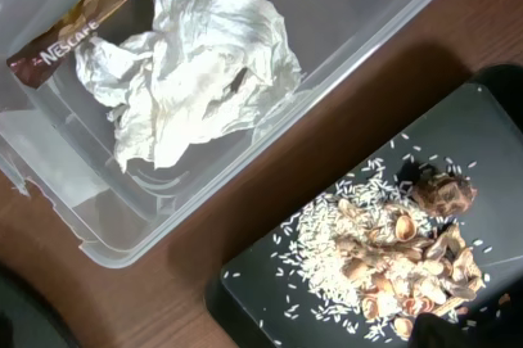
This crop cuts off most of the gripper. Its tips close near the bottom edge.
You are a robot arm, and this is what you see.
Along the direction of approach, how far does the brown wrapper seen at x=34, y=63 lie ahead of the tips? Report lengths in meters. 0.235
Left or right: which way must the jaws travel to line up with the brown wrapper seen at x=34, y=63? left
